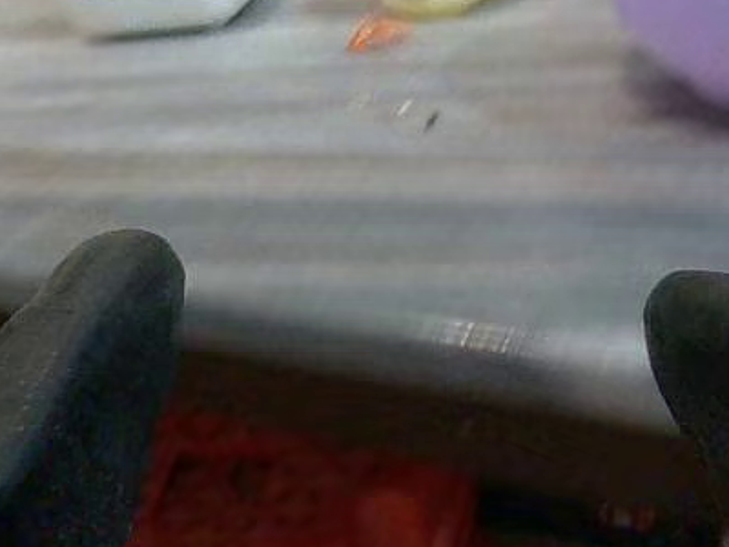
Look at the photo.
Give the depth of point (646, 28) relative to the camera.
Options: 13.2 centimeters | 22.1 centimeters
22.1 centimeters
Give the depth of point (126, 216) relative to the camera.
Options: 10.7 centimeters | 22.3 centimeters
22.3 centimeters
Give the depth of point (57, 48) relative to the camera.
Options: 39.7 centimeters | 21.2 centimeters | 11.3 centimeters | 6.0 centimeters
39.7 centimeters
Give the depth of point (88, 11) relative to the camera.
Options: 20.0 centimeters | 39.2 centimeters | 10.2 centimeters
39.2 centimeters
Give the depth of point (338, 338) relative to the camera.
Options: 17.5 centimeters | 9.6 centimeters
17.5 centimeters
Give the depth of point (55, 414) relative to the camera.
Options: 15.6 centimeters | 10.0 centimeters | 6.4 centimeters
6.4 centimeters
